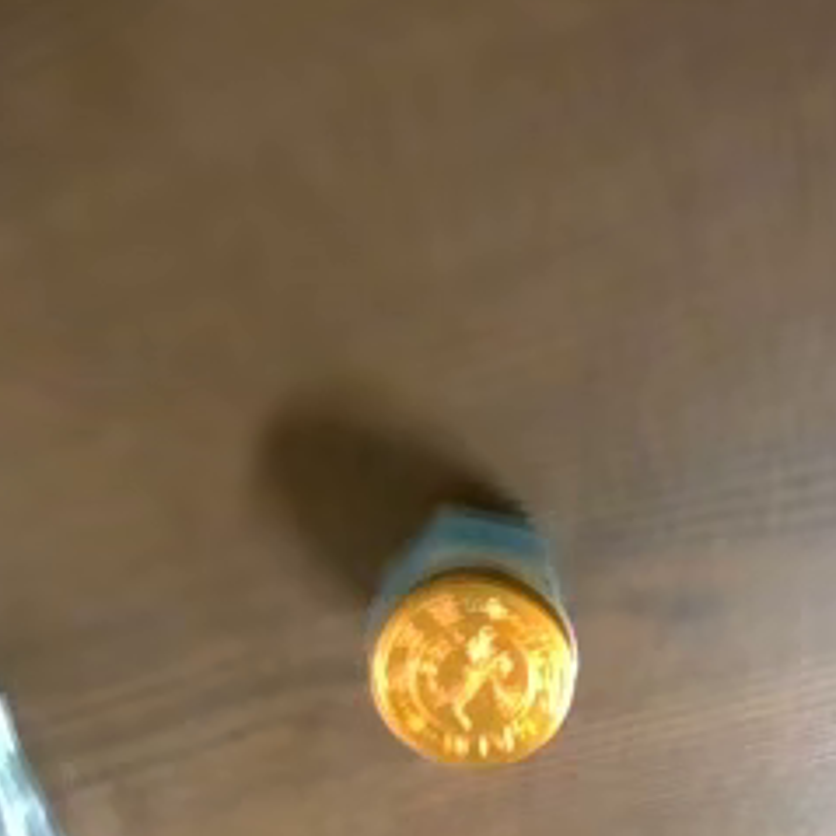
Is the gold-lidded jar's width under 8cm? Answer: Yep.
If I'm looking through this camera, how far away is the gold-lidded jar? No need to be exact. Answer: ~22cm.
